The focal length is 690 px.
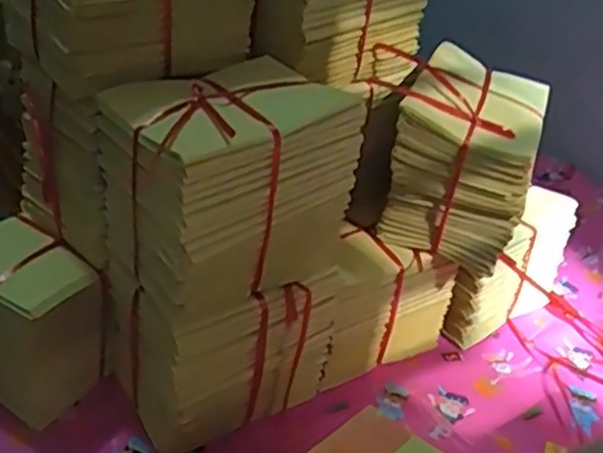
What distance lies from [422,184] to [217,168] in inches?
9.24

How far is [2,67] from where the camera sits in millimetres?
1774

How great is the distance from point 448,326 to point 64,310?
0.397 metres

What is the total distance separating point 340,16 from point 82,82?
21.5 cm

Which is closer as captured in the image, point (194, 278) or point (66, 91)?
point (194, 278)

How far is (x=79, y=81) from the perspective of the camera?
0.505 metres

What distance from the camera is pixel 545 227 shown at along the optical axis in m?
0.775

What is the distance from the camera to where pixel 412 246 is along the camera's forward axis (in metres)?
0.661

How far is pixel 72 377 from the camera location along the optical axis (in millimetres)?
627

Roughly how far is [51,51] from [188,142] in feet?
0.495

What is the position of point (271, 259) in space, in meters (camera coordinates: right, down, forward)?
(-0.023, 0.026, 0.530)

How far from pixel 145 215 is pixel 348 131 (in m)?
0.161

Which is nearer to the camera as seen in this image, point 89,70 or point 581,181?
point 89,70

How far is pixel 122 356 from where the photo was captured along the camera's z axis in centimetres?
65.0

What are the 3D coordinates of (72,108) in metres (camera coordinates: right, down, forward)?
(-0.179, -0.092, 0.533)

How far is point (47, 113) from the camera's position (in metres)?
0.559

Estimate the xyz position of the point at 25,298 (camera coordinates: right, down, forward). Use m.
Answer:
(-0.225, 0.059, 0.558)

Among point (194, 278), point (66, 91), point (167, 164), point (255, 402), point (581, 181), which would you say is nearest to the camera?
point (167, 164)

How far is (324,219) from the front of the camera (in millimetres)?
541

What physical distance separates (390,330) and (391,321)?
0.013 meters

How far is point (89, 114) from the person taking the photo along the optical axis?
0.510 meters

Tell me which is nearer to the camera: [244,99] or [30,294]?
[244,99]

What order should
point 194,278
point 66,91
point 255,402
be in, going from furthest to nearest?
point 255,402
point 66,91
point 194,278
